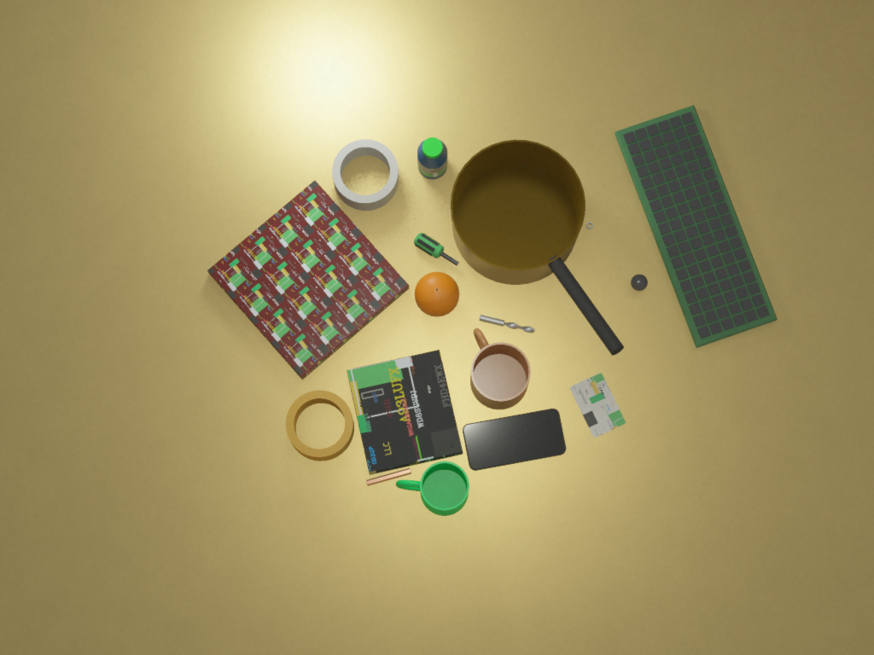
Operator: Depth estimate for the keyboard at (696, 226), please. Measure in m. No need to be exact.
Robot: 3.2 m
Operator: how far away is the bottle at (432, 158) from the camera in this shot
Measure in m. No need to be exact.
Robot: 3.1 m
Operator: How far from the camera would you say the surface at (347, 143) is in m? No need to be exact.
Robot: 3.2 m
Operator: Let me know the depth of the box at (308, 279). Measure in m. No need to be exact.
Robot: 3.1 m
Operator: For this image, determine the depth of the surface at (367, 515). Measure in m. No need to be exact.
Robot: 3.1 m
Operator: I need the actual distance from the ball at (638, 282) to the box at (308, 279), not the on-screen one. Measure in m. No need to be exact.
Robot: 0.5 m
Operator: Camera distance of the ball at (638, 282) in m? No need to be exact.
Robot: 3.1 m
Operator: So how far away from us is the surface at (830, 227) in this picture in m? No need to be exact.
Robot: 3.2 m
